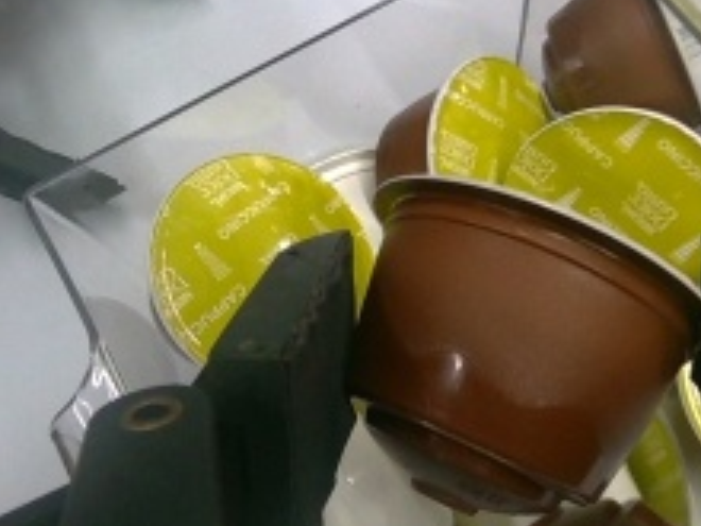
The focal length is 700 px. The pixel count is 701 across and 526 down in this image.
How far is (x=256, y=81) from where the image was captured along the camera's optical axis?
14.7 cm

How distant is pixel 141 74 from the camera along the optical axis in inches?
10.76

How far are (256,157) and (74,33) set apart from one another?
164mm

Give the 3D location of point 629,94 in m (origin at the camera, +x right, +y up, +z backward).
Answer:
(0.066, 0.040, -0.155)

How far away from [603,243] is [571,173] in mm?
77

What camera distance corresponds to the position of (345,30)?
0.15m

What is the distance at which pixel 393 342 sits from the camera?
80 millimetres

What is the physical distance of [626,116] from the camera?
135 millimetres

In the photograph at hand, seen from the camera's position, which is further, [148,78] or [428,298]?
[148,78]

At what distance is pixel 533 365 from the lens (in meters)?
0.07

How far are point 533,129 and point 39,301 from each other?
171 millimetres

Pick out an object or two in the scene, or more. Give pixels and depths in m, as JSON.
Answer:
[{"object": "brown coffee capsule", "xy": [511, 352], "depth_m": 0.074}]

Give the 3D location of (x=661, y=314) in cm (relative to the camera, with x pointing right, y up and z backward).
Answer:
(3.6, -0.6, -7.5)

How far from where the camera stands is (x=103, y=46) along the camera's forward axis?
0.920ft

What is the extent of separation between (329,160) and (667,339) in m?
0.12

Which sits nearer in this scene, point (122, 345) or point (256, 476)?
point (256, 476)

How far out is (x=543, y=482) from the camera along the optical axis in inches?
2.90

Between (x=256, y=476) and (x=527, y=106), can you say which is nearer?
(x=256, y=476)
